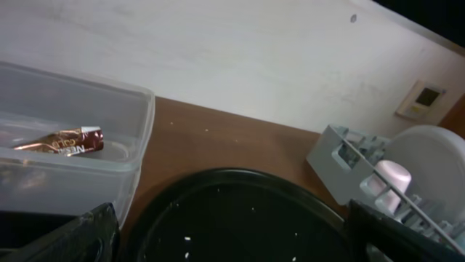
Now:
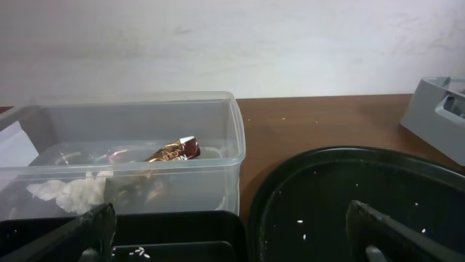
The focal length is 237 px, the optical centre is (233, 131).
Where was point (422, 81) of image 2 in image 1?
[328, 126]
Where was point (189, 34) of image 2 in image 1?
[129, 17]
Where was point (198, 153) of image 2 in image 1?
[100, 148]
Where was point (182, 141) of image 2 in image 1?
[83, 130]
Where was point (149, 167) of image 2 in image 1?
[14, 154]
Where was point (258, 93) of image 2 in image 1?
[189, 98]
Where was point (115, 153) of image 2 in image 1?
out of view
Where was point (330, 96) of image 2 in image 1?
[256, 119]
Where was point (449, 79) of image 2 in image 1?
[347, 130]
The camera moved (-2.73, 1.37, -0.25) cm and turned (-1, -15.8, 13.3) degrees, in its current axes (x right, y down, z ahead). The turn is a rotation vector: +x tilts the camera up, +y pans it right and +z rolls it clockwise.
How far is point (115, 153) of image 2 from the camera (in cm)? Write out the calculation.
In image 1: out of view, so can't triangulate
Depth by eye ≈ 40.8 cm
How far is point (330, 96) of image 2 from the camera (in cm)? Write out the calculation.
In image 1: (256, 119)
Lens distortion: small
Corrected for the turn = (256, 119) rotated by (1, 15.8, -13.3) degrees = (321, 101)
Shift in x = 321 − 330 = -9 px, too small to triangulate
Depth by eye ≈ 64.8 cm
